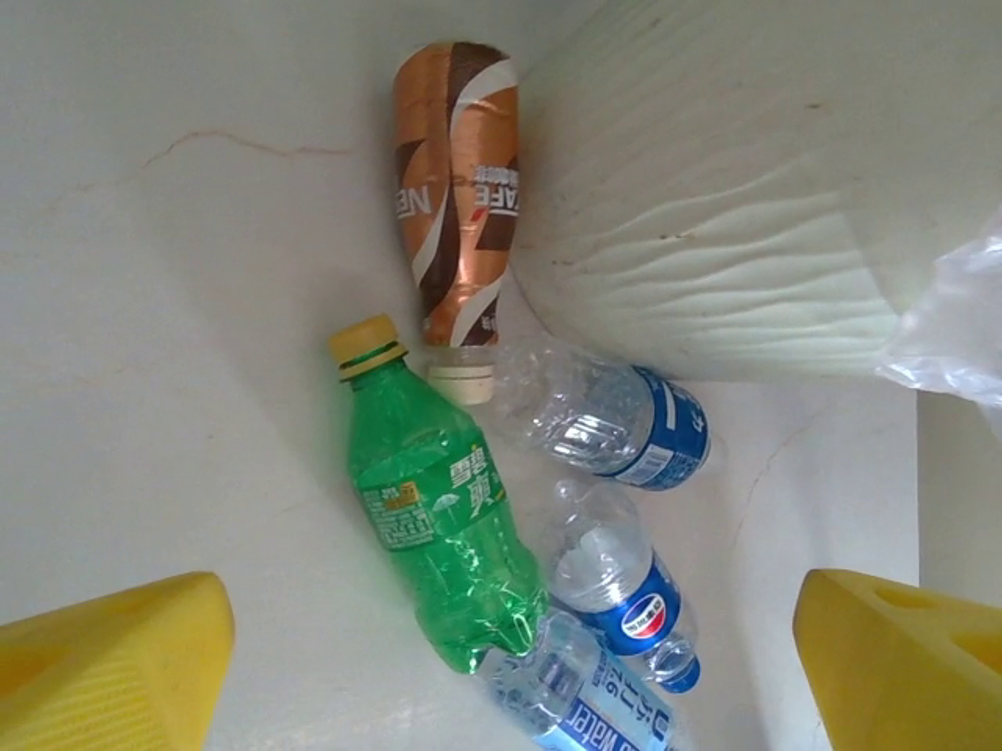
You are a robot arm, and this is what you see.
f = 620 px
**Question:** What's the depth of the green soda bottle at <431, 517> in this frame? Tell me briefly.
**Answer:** Along the camera's viewing axis, the green soda bottle at <431, 517> is 251 millimetres out.

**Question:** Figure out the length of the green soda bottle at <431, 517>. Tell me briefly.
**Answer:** At its longest, the green soda bottle at <431, 517> measures roughly 160 millimetres.

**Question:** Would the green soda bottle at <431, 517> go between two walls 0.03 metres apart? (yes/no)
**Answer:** No

